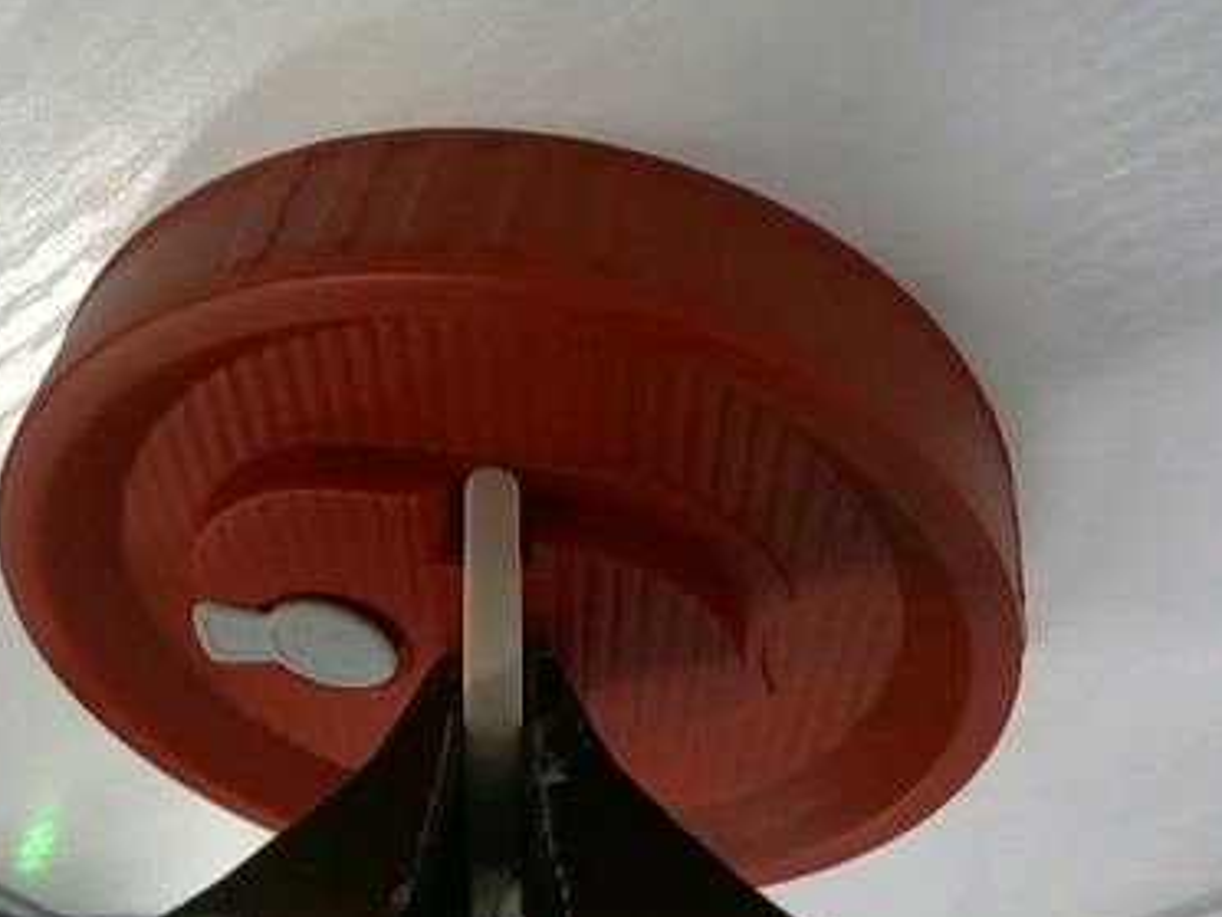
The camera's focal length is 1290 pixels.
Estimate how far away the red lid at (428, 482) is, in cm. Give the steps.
Real size ≈ 9.9 cm
Opposite edges: (16, 435), (1015, 549)
Size in the image = √((1015 - 16)² + (549 - 435)²) = 1005 px
Distance = focal length × real size / size in the image = 1290 × 9.9 / 1005 = 12.7 cm
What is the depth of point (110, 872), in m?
0.252
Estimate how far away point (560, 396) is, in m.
0.118
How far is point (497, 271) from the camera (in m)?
0.105
